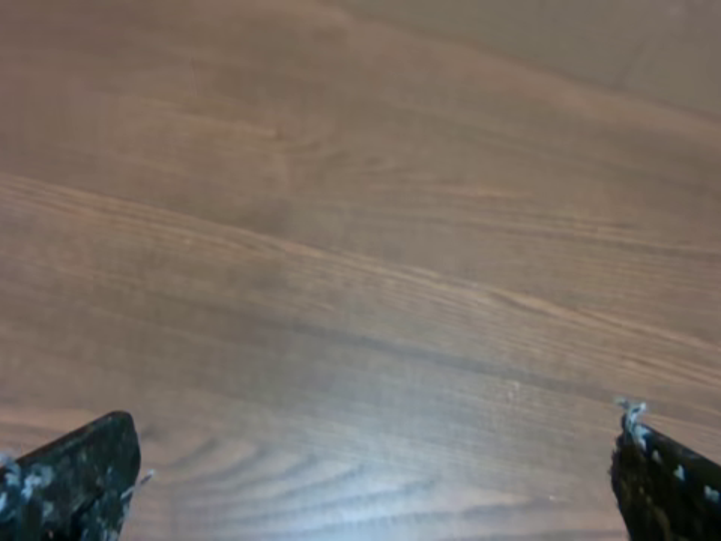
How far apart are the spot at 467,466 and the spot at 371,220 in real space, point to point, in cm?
21.4
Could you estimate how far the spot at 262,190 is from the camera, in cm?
42.5
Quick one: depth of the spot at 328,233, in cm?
41.2
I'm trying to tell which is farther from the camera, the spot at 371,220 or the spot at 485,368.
spot at 371,220
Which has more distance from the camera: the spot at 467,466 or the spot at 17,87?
spot at 17,87
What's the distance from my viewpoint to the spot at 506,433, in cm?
34.2
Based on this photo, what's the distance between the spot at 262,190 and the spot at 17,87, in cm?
23.6
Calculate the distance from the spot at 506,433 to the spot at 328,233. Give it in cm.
20.9
